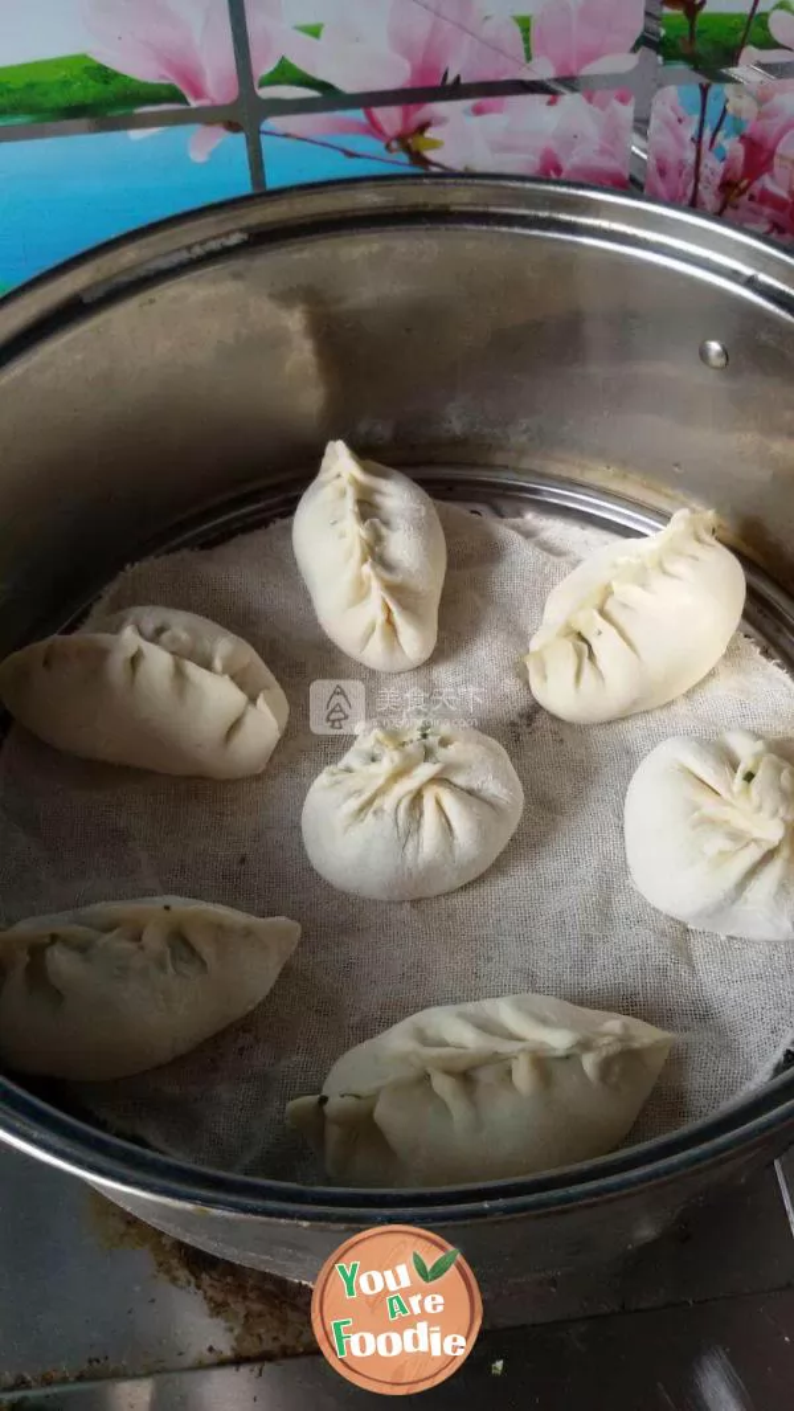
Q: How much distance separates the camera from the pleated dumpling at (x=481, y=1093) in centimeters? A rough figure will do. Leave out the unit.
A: 46
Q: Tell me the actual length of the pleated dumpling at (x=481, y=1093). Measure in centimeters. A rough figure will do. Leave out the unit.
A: 10
